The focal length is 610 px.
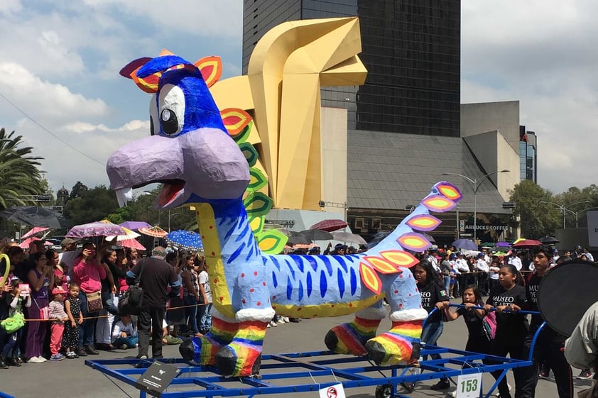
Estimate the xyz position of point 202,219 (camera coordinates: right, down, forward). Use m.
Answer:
(-0.77, 0.16, 4.91)

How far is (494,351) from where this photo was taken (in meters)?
6.51

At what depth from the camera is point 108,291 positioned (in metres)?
10.2

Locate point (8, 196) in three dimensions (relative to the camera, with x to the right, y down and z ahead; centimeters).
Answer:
(-1272, -12, 2695)

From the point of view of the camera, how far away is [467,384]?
5.02 meters

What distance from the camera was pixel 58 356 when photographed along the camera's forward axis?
30.4 ft

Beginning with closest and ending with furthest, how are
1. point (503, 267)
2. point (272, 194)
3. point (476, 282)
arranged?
point (503, 267)
point (476, 282)
point (272, 194)

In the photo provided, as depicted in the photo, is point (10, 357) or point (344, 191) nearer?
point (10, 357)

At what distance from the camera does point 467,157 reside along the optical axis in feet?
237

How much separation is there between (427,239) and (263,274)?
79.4 inches

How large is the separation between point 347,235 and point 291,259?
52.5 ft

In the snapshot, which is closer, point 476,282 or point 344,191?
point 476,282

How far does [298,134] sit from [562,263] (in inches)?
1074

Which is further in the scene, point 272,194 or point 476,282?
point 272,194

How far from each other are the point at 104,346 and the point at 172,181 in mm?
6443

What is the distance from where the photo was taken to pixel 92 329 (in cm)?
985

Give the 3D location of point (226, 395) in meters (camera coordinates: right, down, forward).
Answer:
(-0.45, 1.23, 3.83)

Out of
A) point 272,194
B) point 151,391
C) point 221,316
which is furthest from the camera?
point 272,194

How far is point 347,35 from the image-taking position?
30.1 metres

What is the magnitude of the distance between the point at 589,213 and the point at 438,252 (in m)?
14.8

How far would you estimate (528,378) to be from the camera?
19.4 feet

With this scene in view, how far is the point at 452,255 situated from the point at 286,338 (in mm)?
11593

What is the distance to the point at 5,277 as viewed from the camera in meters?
6.34
